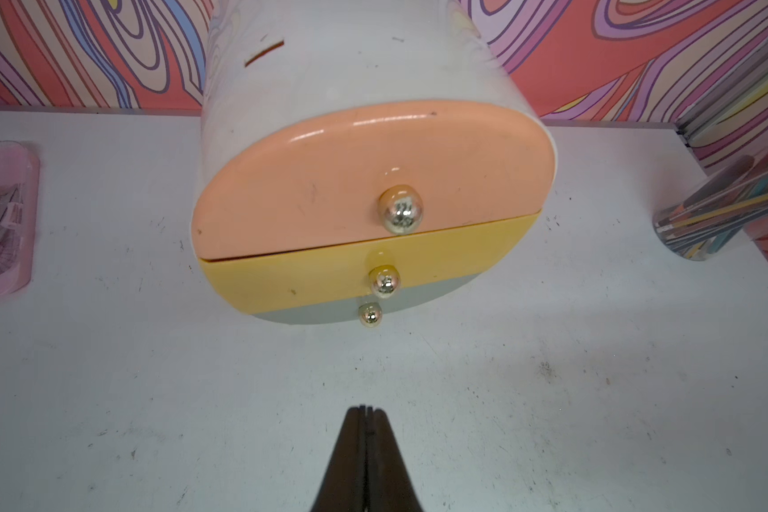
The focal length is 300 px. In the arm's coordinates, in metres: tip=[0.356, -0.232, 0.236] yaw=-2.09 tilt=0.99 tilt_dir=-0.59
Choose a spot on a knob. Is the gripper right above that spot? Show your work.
Knob: at (399, 204)
Where the gripper would land: (339, 432)
Offset right in the picture ≈ 0.016 m
Offset up in the picture ≈ 0.084 m
Picture right, in the arm's axes = (cos(yaw), sin(yaw)) = (cos(-2.09), sin(-2.09)) = (-0.496, -0.868)
Picture up, in the arm's axes = (-sin(yaw), cos(yaw)) = (0.868, -0.496)
Move = offset right * picture right + offset up * picture up = 0.016 * (-0.496, -0.868) + 0.084 * (0.868, -0.496) = (0.065, -0.056) m
New position = tip + move = (0.356, -0.232) + (0.065, -0.056) = (0.421, -0.288) m
Distance to move = sqrt(0.065^2 + (-0.056)^2) = 0.086 m
Lined up (within 0.02 m)? 0.086 >= 0.02, so no
